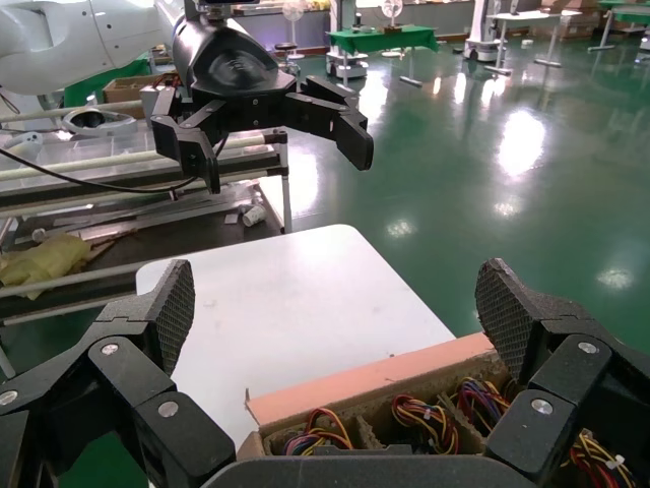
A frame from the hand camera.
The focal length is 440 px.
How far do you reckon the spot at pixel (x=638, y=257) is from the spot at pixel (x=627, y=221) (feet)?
1.1 feet
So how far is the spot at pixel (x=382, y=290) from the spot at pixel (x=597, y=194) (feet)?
7.9 feet
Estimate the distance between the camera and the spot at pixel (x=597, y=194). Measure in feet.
8.9 feet
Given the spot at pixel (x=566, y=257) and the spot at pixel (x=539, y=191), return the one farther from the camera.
the spot at pixel (x=539, y=191)
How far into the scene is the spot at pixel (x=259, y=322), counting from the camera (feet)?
2.6 feet
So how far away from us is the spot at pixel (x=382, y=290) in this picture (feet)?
2.8 feet
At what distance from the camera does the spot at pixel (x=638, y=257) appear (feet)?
7.2 feet
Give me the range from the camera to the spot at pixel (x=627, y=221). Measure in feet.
8.1 feet
